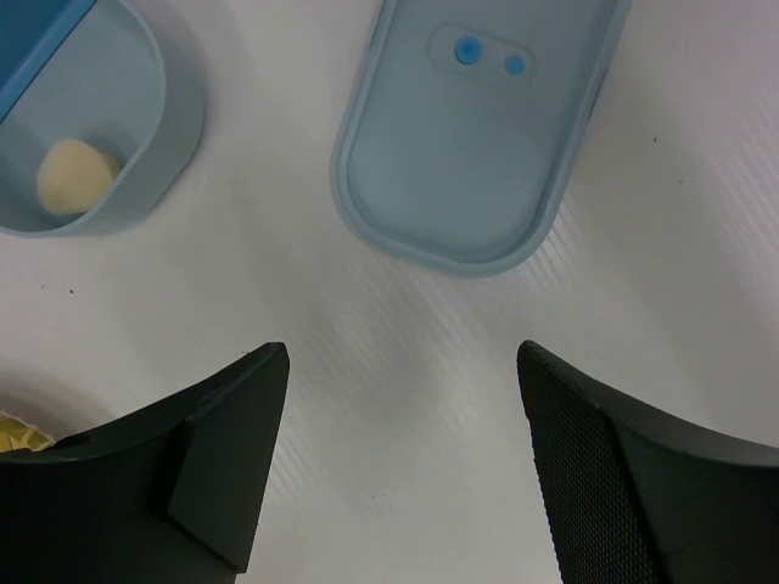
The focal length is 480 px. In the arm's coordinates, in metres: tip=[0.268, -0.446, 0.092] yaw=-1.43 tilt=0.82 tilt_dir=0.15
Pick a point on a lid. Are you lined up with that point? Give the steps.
Lid: pixel (33, 24)
Where the gripper would land if lowered vertically: (402, 325)
Error right in the picture ≈ -0.156 m
Error up in the picture ≈ 0.132 m
Picture right, in the arm's axes = (cos(yaw), sin(yaw)) = (cos(-1.43), sin(-1.43)) = (0.140, -0.990)
Picture up, in the arm's axes = (-sin(yaw), cos(yaw)) = (0.990, 0.140)
Move = error right × picture right + error up × picture up = -0.156 × (0.140, -0.990) + 0.132 × (0.990, 0.140) = (0.109, 0.173) m
Target = tip + move = (0.268, -0.446) + (0.109, 0.173) = (0.377, -0.273) m
Length of the move = √(0.109² + 0.173²) = 0.204 m
Lined up (within 0.02 m)? 0.204 ≥ 0.02, so no
